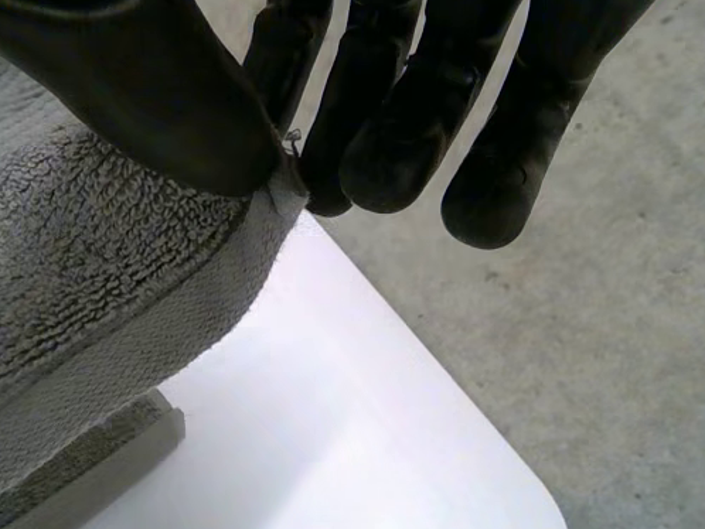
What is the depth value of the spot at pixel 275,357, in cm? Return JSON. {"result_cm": 41.6}
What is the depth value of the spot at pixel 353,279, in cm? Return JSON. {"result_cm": 59.8}
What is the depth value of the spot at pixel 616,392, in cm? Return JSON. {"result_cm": 56.0}
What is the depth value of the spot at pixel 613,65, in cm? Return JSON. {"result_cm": 51.2}
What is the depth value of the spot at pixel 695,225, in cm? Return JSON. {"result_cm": 51.2}
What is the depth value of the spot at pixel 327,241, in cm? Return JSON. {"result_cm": 62.5}
